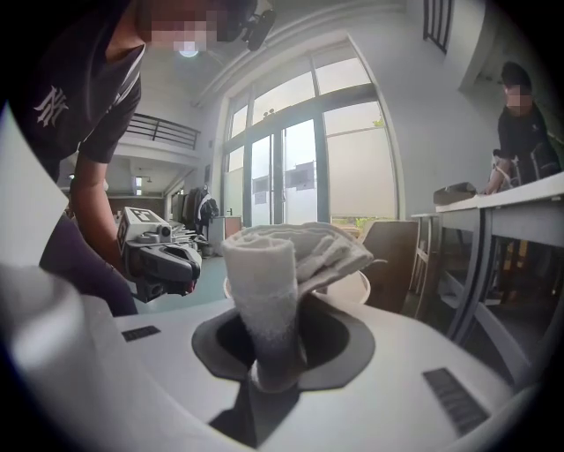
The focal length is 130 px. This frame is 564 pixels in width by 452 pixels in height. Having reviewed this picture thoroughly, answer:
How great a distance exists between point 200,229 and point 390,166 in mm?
3540

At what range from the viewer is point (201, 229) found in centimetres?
264.3

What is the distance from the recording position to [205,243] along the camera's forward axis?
8.143 feet

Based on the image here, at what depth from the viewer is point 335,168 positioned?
1.747 meters

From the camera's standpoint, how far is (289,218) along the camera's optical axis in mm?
2223

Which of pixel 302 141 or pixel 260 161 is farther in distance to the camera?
pixel 260 161

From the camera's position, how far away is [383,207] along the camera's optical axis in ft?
4.745

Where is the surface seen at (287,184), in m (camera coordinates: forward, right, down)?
(2.175, 0.045, -0.703)

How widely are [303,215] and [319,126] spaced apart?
1455 mm

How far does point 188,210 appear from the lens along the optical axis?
9.107 ft

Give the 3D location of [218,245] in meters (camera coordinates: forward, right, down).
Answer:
(2.524, -1.360, 0.387)

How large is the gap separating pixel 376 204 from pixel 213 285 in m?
2.167

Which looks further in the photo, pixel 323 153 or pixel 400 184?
pixel 323 153

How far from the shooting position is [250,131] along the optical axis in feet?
8.298

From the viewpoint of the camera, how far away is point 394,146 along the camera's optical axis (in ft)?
3.856

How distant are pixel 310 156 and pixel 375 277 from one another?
6.152 feet

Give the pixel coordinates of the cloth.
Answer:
(286, 266)

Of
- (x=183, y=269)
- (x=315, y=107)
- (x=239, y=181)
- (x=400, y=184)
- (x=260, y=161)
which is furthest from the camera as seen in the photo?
(x=239, y=181)
